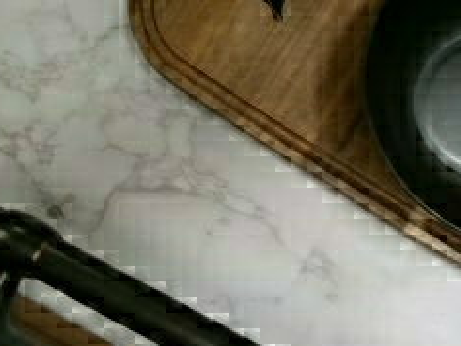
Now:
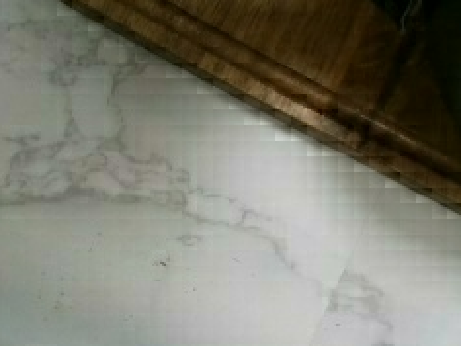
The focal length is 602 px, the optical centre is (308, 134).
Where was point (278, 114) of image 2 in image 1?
[278, 153]
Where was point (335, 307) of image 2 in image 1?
[305, 270]
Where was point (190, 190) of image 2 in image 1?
[227, 192]
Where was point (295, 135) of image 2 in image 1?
[288, 166]
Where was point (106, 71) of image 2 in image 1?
[187, 121]
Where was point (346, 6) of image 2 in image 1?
[324, 94]
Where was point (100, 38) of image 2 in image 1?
[186, 102]
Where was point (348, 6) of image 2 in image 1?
[325, 94]
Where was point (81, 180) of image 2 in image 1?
[168, 181]
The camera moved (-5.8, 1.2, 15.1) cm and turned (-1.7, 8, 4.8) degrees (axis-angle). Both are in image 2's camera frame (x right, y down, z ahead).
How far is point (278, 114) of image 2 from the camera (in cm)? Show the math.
Match in image 1: (278, 153)
Lens distortion: small
Without the rotation = (278, 153) rotated by (1.7, -8, -4.8) degrees = (194, 141)
Disparity in x = 194 − 278 = -84 px
Pixels from centre = 194 − 308 = -114 px
Depth = (focal length × move right − pixels from centre × move ahead) / disparity = (602 × (-5.8) − (-114) × 15.1) / (-84) = (-3491.6 − (-1721.4)) / (-84) = -1770.2 / (-84) = 21.1 cm
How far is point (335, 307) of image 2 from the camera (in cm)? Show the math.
Match in image 1: (305, 270)
Lens distortion: small
Without the rotation = (305, 270) rotated by (1.7, -8, -4.8) degrees = (231, 256)
Disparity in x = 231 − 335 = -104 px
Pixels from centre = 231 − 308 = -77 px
Depth = (focal length × move right − pixels from centre × move ahead) / disparity = (602 × (-5.8) − (-77) × 15.1) / (-104) = (-3491.6 − (-1162.7)) / (-104) = -2328.9 / (-104) = 22.4 cm
